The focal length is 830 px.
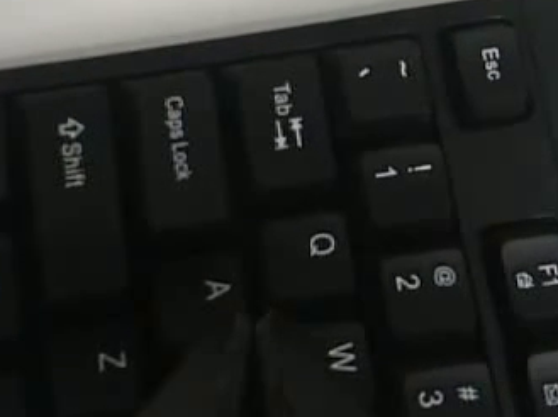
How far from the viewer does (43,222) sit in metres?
0.139

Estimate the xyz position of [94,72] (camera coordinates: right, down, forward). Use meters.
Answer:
(-0.033, -0.025, 0.148)

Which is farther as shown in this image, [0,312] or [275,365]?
[0,312]

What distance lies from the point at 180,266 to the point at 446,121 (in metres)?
0.053

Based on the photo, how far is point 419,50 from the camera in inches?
5.81

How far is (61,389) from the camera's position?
0.440 ft

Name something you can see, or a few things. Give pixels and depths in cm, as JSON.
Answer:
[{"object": "keyboard", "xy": [124, 177], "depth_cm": 14.1}]

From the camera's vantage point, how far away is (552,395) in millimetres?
136

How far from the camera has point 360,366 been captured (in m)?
0.136

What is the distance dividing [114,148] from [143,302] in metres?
0.027

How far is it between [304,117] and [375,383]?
4.6 centimetres

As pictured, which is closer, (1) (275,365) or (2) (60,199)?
(1) (275,365)

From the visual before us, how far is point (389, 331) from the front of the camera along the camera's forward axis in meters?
0.138

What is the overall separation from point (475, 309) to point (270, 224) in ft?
0.119

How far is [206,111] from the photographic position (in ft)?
0.471

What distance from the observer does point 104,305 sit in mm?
137

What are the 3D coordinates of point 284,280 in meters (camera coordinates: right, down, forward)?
(0.001, 0.012, 0.139)
